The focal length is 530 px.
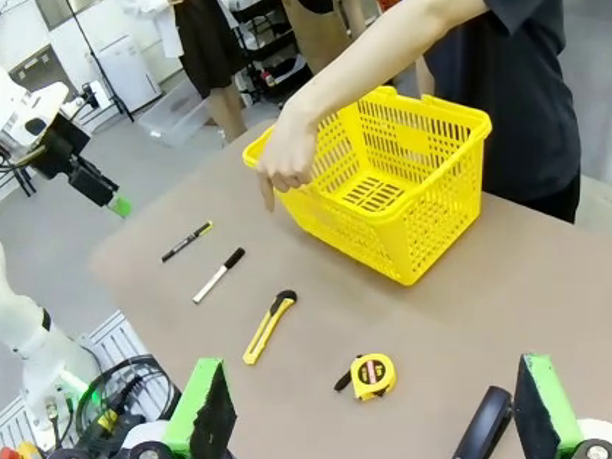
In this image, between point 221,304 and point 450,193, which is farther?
point 221,304

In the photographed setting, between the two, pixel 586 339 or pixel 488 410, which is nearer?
pixel 488 410

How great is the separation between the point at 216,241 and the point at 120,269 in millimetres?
240

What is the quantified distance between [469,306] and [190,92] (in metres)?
3.63

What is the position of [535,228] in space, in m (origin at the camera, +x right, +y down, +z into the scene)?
(0.363, 0.001, 0.787)

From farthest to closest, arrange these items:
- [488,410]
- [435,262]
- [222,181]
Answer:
[222,181], [435,262], [488,410]

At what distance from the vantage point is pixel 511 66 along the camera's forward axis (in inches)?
32.20

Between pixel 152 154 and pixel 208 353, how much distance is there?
9.579 feet

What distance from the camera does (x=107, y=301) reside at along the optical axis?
2537mm

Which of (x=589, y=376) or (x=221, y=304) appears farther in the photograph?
(x=221, y=304)

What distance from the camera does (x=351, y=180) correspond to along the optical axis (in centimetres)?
102.1

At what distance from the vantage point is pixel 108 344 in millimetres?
1160

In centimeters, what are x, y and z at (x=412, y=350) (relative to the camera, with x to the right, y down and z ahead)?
(14.7, 17.0, 71.8)

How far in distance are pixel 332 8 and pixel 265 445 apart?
6.549 feet

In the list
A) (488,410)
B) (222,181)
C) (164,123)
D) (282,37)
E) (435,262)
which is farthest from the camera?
(164,123)

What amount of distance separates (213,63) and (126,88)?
2.22 meters

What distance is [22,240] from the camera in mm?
3365

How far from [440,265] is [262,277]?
1.031 feet

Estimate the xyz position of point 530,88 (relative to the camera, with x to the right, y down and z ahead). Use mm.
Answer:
(387, -244, 836)

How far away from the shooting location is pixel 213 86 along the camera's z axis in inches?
100.25

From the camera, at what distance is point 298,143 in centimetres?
64.6

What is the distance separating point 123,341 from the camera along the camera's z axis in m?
1.15

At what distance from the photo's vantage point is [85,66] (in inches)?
162.36
